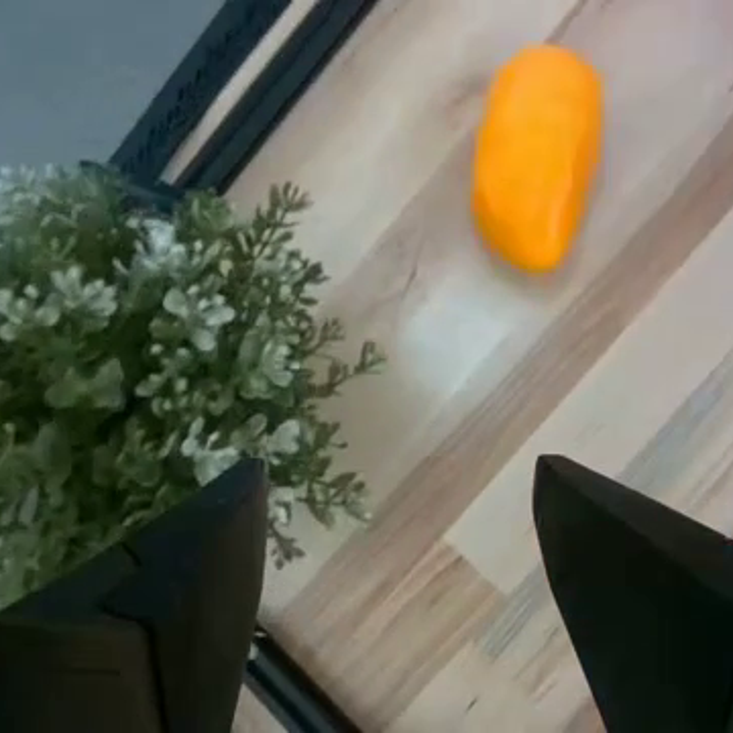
1. Give me a length estimate for the orange pepper. (Unit: cm) Format: JSON
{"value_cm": 10.7}
2. Let's figure out how wide the orange pepper is. (Unit: cm) Format: JSON
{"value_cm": 5.8}
3. From where this photo was taken, how far away is the orange pepper, in cm? Format: JSON
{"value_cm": 30.5}
4. Distance of the bushy potted plant from the lens, in cm? Format: JSON
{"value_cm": 18.1}
